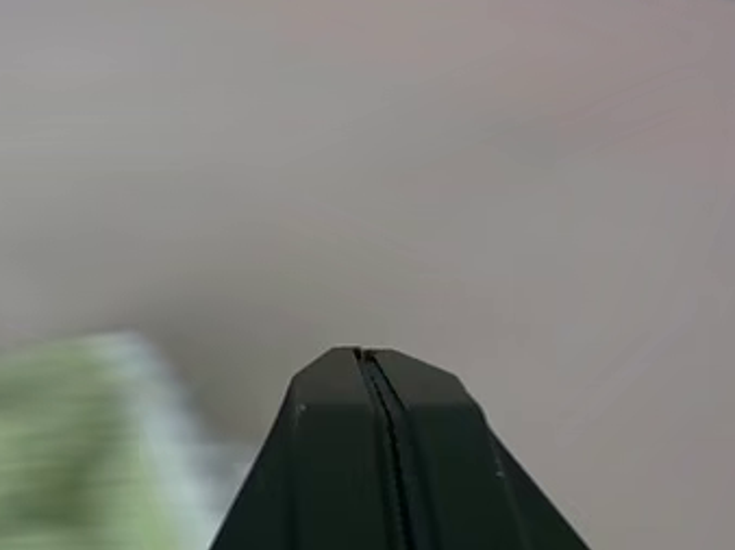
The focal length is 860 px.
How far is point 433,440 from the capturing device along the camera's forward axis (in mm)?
73

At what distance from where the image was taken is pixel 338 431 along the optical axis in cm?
7.3

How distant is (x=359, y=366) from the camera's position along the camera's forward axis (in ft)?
0.28

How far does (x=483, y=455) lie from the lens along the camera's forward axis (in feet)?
0.24
